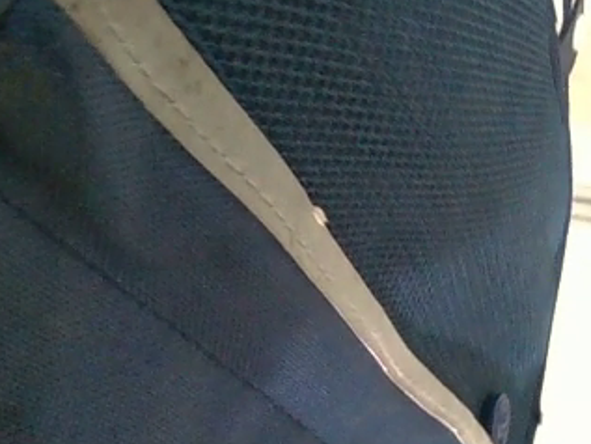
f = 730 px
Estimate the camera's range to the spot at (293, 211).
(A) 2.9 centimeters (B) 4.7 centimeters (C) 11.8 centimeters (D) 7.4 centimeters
(C)
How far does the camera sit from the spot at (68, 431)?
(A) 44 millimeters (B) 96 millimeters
(B)
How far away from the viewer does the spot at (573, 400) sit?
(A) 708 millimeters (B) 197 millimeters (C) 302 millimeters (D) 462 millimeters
(A)
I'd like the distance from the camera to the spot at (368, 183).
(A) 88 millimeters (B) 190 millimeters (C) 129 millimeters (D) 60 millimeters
(C)
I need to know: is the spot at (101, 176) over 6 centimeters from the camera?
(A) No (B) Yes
(B)
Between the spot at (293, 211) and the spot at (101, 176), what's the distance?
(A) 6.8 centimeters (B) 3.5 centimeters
(B)
